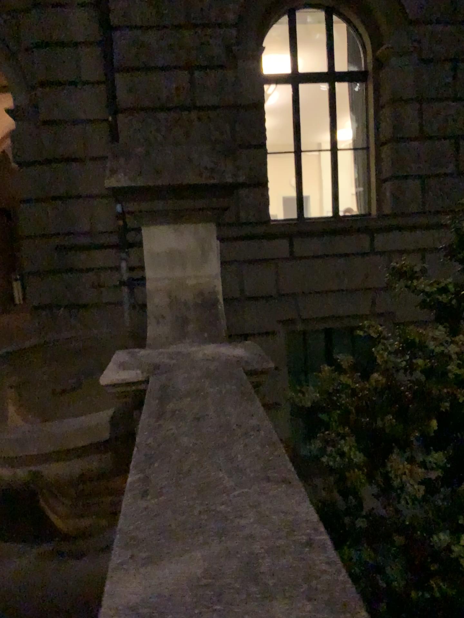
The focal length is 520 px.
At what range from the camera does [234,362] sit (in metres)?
1.91

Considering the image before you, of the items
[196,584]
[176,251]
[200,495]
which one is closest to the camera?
[196,584]

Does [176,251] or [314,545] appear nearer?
[314,545]

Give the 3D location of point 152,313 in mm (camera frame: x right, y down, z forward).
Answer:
(-413, 61, 2709)

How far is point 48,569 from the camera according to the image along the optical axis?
2475mm

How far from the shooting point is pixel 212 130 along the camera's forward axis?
9.94ft

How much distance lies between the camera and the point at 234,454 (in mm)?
1108

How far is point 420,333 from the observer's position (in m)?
1.98

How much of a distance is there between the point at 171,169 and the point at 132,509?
213 cm

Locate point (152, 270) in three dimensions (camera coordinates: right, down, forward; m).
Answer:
(-0.43, -0.17, 2.81)

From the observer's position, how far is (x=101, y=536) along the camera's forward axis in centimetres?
272

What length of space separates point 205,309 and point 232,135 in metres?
1.01

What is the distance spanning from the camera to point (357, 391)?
209 cm

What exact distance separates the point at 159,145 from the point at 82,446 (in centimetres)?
171

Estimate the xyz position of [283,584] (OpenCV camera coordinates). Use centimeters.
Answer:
(7, 37, 69)

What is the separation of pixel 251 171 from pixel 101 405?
4.66ft

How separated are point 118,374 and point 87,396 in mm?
495

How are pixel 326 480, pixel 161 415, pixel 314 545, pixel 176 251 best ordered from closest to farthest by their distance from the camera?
pixel 314 545, pixel 161 415, pixel 326 480, pixel 176 251

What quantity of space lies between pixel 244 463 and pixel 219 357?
0.93m

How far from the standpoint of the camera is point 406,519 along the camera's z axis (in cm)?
195

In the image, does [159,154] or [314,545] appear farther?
[159,154]

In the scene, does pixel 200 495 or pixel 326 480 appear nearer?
pixel 200 495

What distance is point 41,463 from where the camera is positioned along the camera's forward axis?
2283mm
